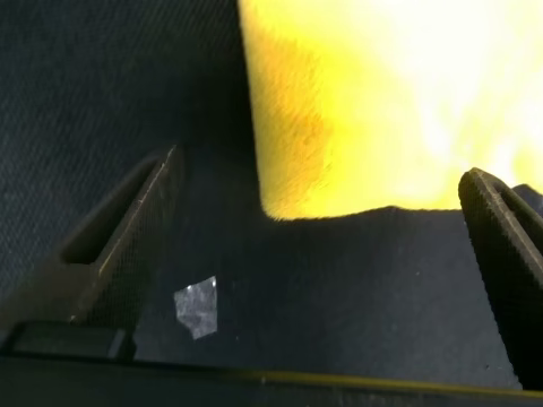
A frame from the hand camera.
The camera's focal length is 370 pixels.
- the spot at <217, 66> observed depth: 13 centimeters
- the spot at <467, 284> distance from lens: 22 centimeters
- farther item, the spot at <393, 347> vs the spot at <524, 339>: the spot at <393, 347>
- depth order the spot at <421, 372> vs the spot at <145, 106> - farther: the spot at <421, 372>
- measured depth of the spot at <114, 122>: 12 centimeters
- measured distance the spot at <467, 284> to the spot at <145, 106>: 21 centimeters
